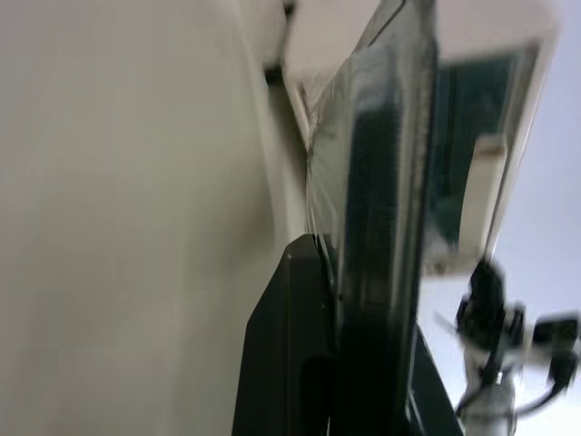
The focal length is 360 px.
From where the camera stands, is point [322, 314] or point [272, 62] closer?
point [322, 314]

What's the range from the camera to point [285, 133] (cm)? Just the number.
27.5

Work out how far point [287, 66] is from the camera's viewpoint. Give it in cm. Just the number.
26.8

